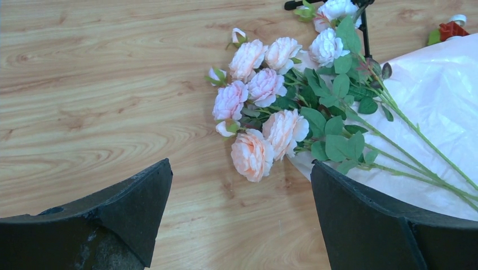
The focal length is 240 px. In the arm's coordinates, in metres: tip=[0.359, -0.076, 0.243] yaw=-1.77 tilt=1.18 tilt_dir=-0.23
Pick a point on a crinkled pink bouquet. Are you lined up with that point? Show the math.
Crinkled pink bouquet: at (296, 93)
Where the gripper would land if it went straight down: (231, 192)
Gap right in the image ≈ 0.097 m
Gap up in the image ≈ 0.150 m
Image right, in the arm's axes = (cos(yaw), sin(yaw)) = (cos(-1.77), sin(-1.77)) = (-0.198, -0.980)
Image up, in the arm's axes = (-sin(yaw), cos(yaw)) = (0.980, -0.198)
Move = gap right × image right + gap up × image up = 0.097 × (-0.198, -0.980) + 0.150 × (0.980, -0.198) = (0.128, -0.125) m
Target = tip + move = (0.359, -0.076) + (0.128, -0.125) = (0.487, -0.201) m
Length of the move = √(0.128² + (-0.125)²) = 0.179 m
Lined up (within 0.02 m)? 0.179 ≥ 0.02, so no
